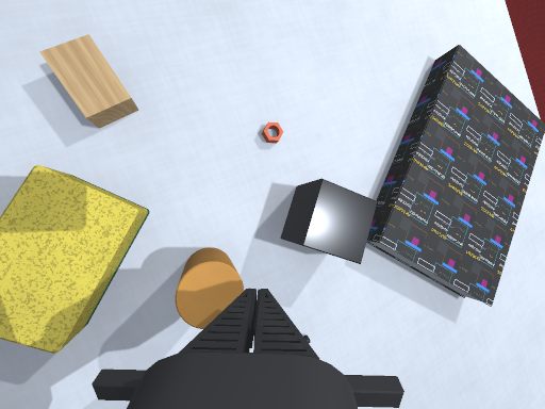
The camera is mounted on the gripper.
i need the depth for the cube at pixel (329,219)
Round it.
Estimated at 17 centimetres.

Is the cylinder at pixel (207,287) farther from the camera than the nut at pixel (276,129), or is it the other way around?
The nut.

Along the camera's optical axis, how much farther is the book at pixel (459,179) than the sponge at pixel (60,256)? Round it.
11 centimetres, approximately.

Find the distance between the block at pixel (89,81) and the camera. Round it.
The block at pixel (89,81) sits about 16 centimetres away.

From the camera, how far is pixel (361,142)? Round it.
It's roughly 25 centimetres from the lens.

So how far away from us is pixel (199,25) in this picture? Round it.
About 20 centimetres.

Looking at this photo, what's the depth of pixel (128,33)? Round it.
Roughly 19 centimetres.

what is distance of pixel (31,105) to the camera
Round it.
I'd say 17 centimetres.

